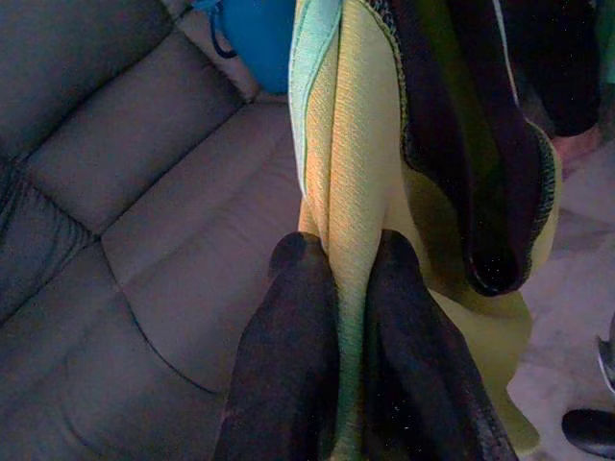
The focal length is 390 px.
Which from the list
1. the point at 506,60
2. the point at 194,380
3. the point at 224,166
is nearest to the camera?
the point at 506,60

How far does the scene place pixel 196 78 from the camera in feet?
3.184

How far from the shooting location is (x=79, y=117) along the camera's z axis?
2.978 feet

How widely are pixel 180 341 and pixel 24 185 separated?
0.616m

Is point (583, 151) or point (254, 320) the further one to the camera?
point (583, 151)

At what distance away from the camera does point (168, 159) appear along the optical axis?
0.938 m

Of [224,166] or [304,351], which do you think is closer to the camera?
[304,351]

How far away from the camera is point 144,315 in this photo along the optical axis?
0.619m

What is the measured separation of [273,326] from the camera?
6.3 centimetres

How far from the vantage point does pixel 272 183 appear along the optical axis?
2.230 ft

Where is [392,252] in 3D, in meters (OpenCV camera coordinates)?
(0.016, 0.004, 0.075)

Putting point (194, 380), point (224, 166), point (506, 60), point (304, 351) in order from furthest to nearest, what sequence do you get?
1. point (224, 166)
2. point (194, 380)
3. point (506, 60)
4. point (304, 351)

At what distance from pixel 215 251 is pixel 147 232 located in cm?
23.7

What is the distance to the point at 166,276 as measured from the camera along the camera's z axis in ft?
2.154

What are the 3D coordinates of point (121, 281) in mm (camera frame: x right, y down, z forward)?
(-362, 100, 733)

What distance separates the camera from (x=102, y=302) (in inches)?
27.97

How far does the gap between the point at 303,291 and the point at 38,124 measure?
3.420 feet

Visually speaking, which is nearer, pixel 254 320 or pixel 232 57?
pixel 254 320

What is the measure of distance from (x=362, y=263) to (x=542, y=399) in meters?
0.802

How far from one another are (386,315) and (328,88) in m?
0.045

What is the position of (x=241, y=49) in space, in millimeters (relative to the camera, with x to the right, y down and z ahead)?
(-156, -400, 858)

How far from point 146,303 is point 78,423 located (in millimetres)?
188

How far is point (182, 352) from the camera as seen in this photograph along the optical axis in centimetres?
58.8
